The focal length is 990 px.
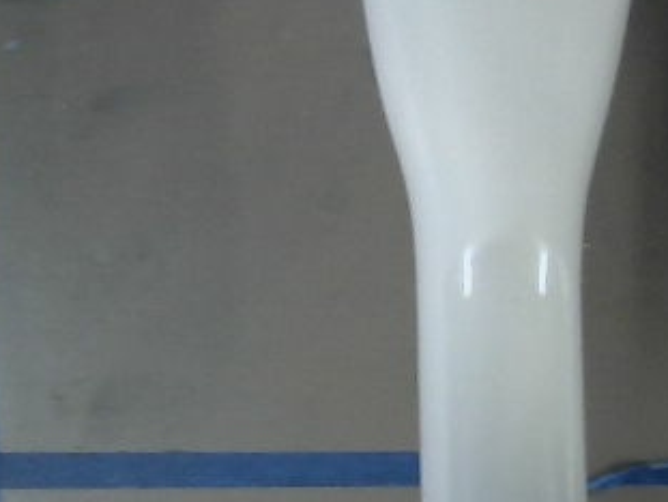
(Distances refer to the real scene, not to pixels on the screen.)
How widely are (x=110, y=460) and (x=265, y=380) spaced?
46mm

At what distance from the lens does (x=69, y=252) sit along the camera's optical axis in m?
0.26

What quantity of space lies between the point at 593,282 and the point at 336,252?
0.224 ft

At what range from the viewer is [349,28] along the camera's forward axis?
24.9cm

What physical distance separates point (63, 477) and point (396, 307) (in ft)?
0.32

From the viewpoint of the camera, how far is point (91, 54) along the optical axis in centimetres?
25.2

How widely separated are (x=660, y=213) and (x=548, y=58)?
13.3 centimetres

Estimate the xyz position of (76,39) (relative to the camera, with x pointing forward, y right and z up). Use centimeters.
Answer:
(25.1, -6.2, 5.2)

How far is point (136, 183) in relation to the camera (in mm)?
257

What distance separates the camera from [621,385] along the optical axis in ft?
0.85

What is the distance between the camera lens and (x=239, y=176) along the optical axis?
256 millimetres

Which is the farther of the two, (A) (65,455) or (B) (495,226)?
(A) (65,455)

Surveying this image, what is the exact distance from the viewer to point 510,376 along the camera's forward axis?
134 mm

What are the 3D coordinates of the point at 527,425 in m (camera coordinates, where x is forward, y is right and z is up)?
(0.134, 0.026, -0.024)

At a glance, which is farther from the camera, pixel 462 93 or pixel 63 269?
pixel 63 269

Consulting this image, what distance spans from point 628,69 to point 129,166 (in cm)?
12.8

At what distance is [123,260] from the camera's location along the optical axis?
26.0 centimetres

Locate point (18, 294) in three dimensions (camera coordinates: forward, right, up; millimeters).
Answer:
(262, -80, -11)

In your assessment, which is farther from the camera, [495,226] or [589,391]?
[589,391]

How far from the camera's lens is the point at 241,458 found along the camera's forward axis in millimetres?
267

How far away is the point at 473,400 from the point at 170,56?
148 millimetres
